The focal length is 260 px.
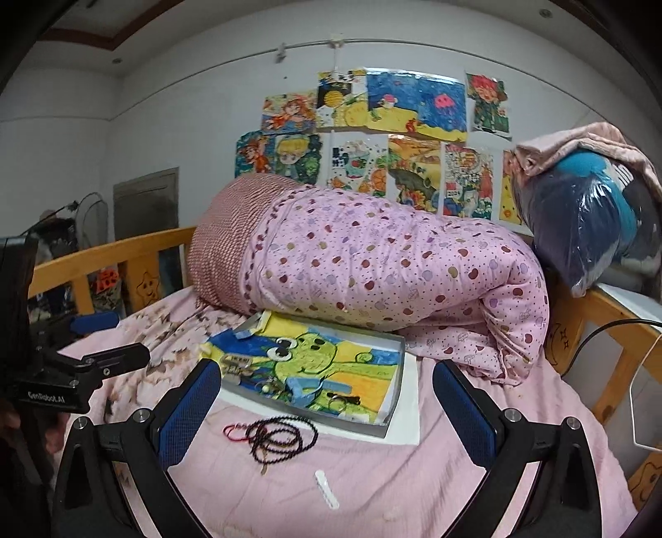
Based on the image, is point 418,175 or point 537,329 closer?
point 537,329

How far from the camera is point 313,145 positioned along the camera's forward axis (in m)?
1.117

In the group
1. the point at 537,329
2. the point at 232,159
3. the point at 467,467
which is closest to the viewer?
the point at 467,467

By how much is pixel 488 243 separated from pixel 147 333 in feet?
2.481

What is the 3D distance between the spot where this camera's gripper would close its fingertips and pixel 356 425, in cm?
24.8

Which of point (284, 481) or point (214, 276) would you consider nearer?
point (284, 481)

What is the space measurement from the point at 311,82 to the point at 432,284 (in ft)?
4.071

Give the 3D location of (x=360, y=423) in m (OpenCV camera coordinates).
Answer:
(0.047, 0.187, 0.314)

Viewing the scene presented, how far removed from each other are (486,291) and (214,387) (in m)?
0.472

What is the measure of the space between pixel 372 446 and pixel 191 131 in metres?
1.790

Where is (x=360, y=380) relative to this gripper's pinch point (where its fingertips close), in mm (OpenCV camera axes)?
(60, 131, 311)

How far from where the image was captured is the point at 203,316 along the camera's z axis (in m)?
0.629

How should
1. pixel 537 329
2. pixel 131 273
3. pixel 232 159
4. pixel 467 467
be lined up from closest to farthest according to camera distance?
1. pixel 467 467
2. pixel 537 329
3. pixel 131 273
4. pixel 232 159

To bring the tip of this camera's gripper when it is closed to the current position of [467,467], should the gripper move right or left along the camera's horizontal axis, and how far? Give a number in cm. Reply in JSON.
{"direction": "right", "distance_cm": 18.2}

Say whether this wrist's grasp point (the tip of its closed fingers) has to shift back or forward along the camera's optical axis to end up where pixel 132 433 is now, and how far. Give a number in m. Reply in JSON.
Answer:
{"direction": "back", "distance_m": 0.078}

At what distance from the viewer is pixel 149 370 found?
1.273 feet

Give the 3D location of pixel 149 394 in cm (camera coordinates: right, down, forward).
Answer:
(-31.3, 18.7, 34.1)

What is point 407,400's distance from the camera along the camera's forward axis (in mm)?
392

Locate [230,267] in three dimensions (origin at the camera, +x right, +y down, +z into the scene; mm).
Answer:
(-238, -52, 595)

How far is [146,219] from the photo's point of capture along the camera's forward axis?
59.21 inches

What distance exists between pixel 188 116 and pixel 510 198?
196.0 centimetres

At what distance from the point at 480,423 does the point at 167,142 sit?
1.981 m

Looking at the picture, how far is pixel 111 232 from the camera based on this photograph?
1650 millimetres

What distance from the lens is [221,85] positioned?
43.25 inches

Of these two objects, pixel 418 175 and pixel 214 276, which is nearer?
pixel 214 276

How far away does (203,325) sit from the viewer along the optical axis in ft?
1.948

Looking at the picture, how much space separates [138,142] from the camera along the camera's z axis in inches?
52.87
